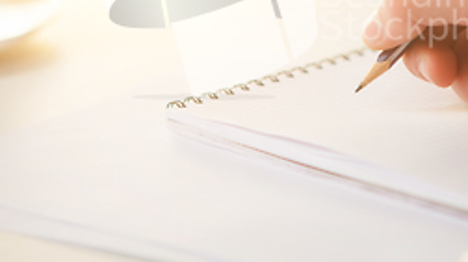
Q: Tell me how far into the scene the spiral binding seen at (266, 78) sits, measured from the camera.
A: Roughly 55 centimeters.
